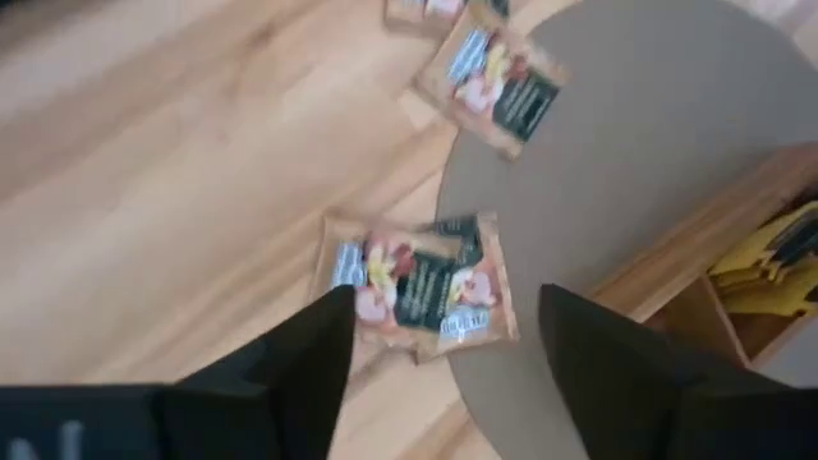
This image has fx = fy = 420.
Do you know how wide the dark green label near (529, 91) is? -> 2.8cm
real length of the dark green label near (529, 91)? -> 4.0cm
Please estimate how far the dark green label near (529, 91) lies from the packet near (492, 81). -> 2.5cm
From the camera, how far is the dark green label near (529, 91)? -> 25.1cm
